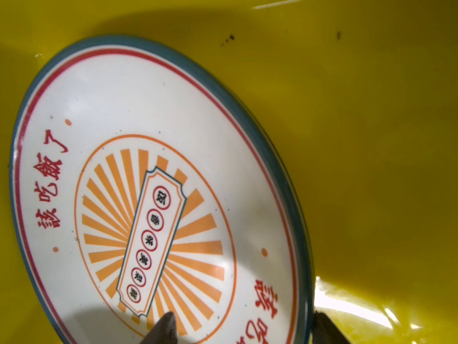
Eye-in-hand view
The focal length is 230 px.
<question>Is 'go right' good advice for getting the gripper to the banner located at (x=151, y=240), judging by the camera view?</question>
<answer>no</answer>
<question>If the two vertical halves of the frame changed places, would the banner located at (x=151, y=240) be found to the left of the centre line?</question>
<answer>no</answer>
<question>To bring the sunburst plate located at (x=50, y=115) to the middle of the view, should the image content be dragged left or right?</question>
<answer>right</answer>
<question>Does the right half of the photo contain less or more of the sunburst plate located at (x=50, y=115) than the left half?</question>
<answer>less</answer>
